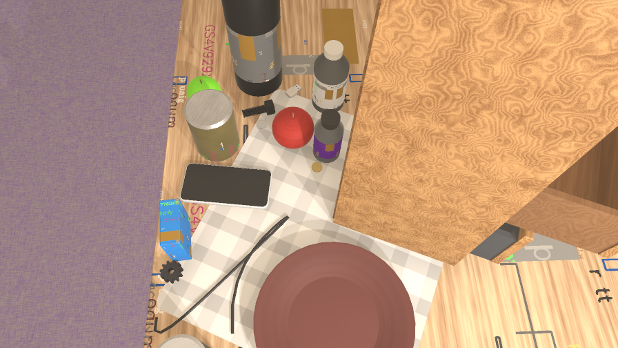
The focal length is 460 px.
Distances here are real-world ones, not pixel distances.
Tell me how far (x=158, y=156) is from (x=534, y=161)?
1.47 meters

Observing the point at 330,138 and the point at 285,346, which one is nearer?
the point at 285,346

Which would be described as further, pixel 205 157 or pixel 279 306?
pixel 205 157

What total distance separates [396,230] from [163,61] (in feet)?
4.93

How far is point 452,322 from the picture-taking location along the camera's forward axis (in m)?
0.68

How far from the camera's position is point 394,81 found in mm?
400

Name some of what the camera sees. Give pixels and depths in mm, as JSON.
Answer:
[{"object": "box", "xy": [175, 230], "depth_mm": 641}, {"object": "plug", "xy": [293, 91], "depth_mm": 840}, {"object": "gear", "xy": [175, 273], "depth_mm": 684}, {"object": "can", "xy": [212, 124], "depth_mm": 686}]

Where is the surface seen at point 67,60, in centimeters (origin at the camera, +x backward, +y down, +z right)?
(-186.8, -46.0, -97.7)

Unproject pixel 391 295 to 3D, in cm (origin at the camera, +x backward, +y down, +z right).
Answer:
(-67.6, 17.9, 12.1)

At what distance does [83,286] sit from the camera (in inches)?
57.86

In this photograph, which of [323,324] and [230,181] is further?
[230,181]

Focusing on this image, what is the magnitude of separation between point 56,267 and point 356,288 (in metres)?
1.21

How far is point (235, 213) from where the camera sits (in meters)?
0.74

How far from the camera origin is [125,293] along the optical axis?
1464 millimetres

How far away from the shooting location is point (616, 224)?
50.6cm

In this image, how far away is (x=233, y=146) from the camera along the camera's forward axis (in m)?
0.76

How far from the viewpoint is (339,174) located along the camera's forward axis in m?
0.78

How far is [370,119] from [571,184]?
1.087ft
